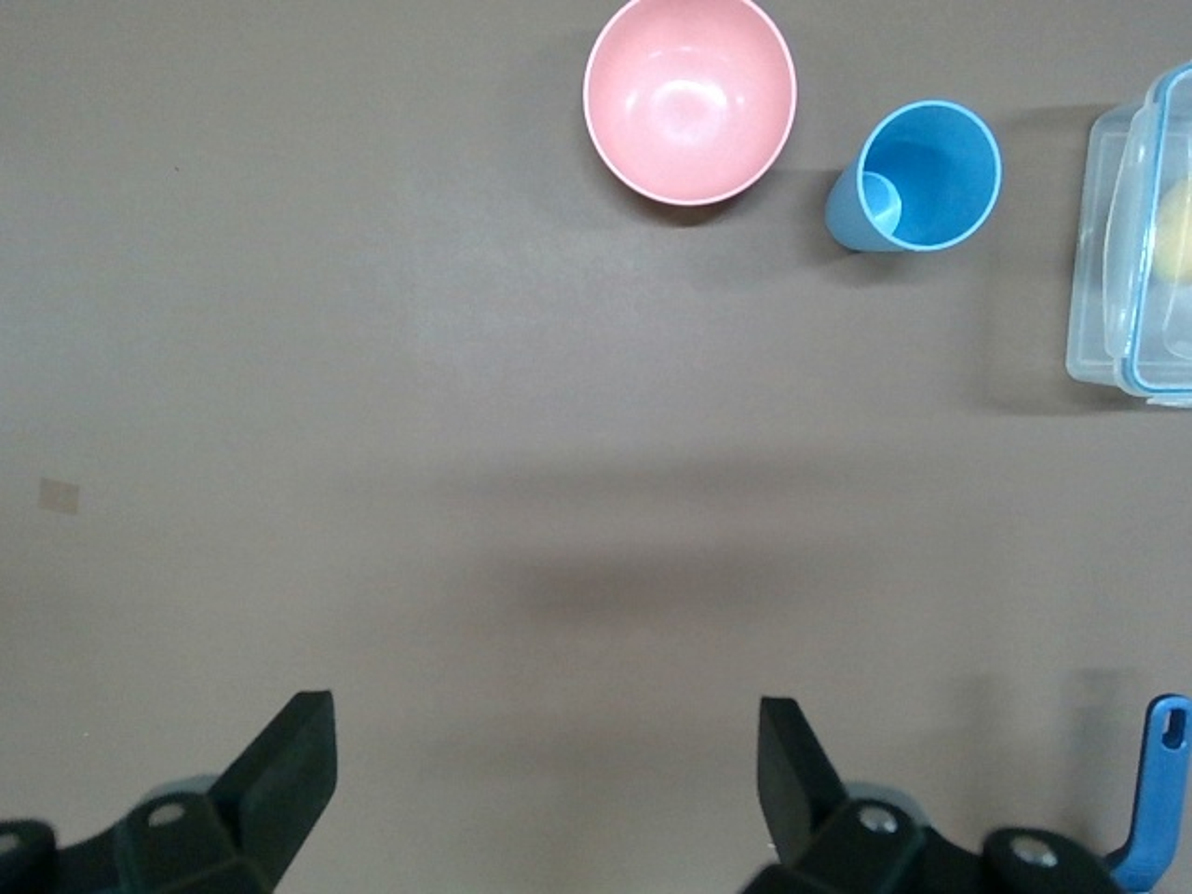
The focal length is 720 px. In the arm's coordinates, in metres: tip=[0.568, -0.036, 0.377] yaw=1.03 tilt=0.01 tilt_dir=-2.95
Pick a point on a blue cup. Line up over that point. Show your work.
Blue cup: at (921, 187)
Where the gripper would land: (584, 474)
Error right in the picture: about 0.228 m
Error up in the picture: about 0.196 m
Picture right, in the arm's axes = (cos(yaw), sin(yaw)) = (cos(1.03), sin(1.03)) = (0.515, 0.857)
Picture up, in the arm's axes = (-sin(yaw), cos(yaw)) = (-0.857, 0.515)
Move = error right * picture right + error up * picture up = 0.228 * (0.515, 0.857) + 0.196 * (-0.857, 0.515) = (-0.051, 0.296) m
New position = tip + move = (0.568, -0.036) + (-0.051, 0.296) = (0.517, 0.260) m
Length of the move = sqrt((-0.051)^2 + 0.296^2) = 0.300 m
Lined up before moving (within 0.02 m)? 0.300 >= 0.02, so no
